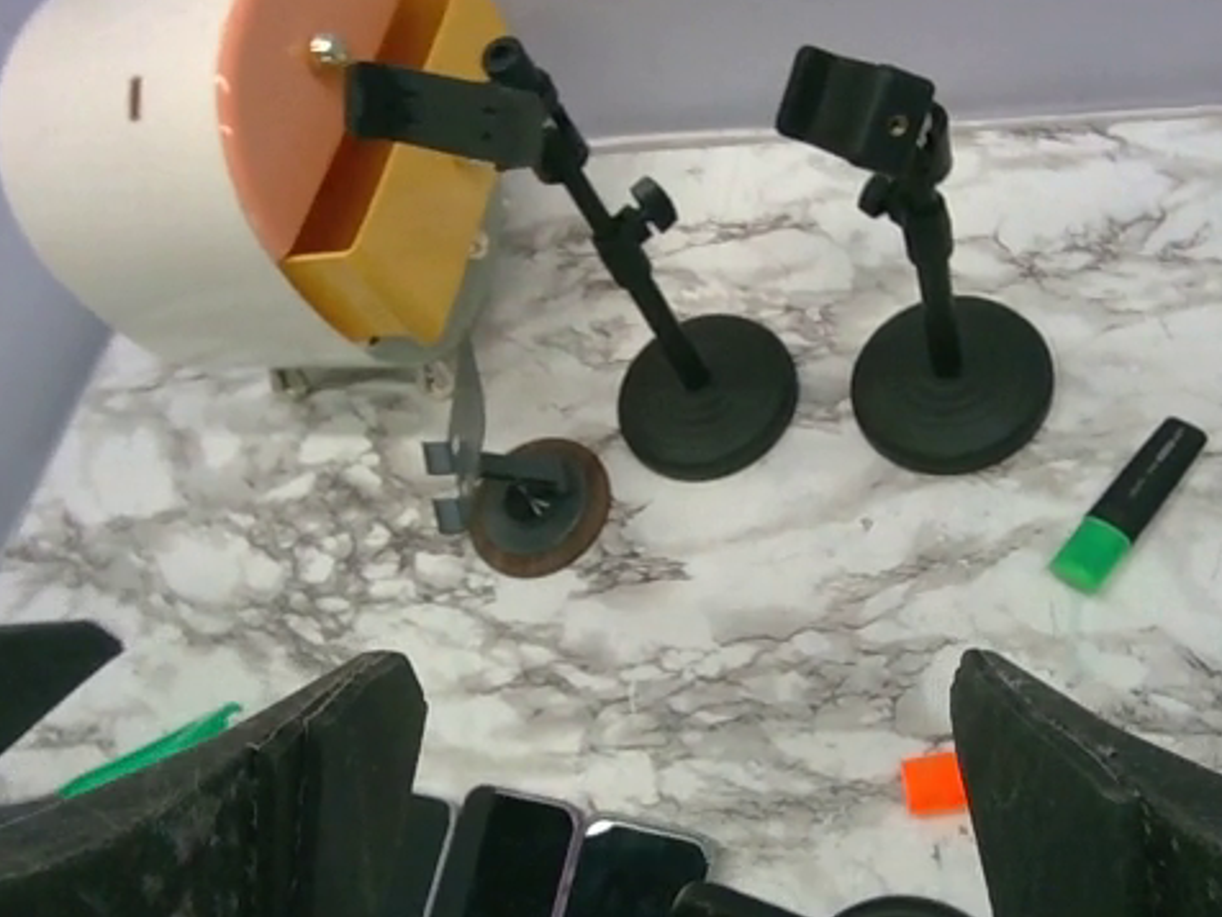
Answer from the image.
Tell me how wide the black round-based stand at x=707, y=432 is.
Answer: 0.110 m.
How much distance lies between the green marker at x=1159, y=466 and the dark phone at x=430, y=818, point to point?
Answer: 0.426 m.
